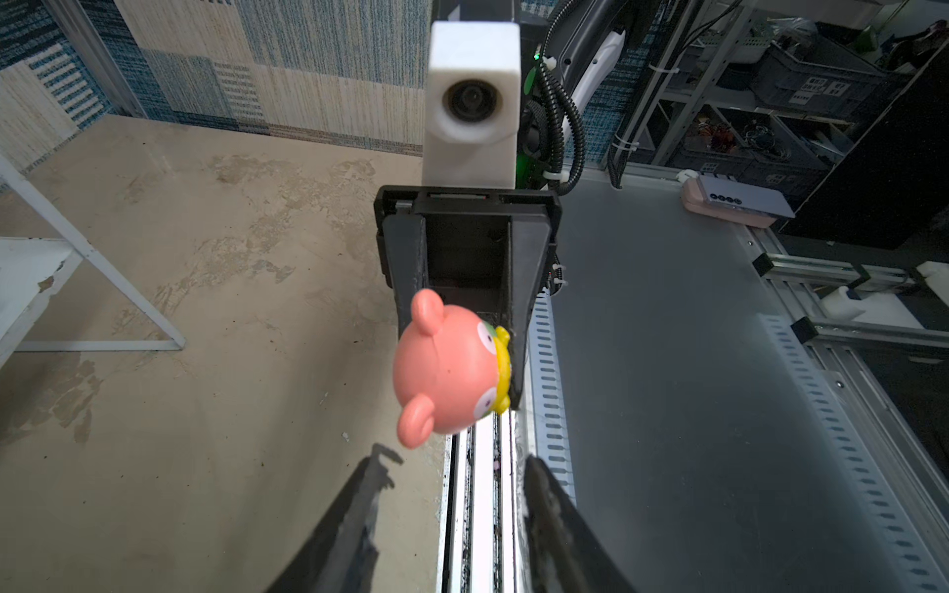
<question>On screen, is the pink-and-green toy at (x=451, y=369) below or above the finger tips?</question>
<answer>Above.</answer>
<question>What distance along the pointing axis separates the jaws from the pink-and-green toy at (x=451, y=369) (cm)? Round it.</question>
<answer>2</answer>
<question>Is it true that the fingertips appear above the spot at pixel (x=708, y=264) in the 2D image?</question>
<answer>No.</answer>
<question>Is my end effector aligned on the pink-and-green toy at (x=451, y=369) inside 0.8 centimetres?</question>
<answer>No.</answer>
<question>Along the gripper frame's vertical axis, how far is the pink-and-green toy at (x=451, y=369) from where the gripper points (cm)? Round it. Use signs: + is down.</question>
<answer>-2</answer>
